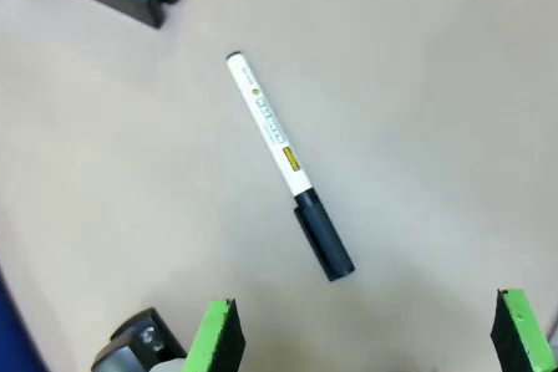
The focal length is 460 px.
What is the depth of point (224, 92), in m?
0.247
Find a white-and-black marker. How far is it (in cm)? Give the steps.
Location: (310, 213)
Edges: (229, 55), (342, 275)
Span in pixels = √((342 − 229)² + (275 − 55)²) = 247 px
Real span ≈ 13.8 cm
Distance from the camera = focal length × real span / span in pixels = 460 × 13.8 / 247 = 25.7 cm
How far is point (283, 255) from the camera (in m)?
0.243
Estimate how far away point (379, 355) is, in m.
0.243
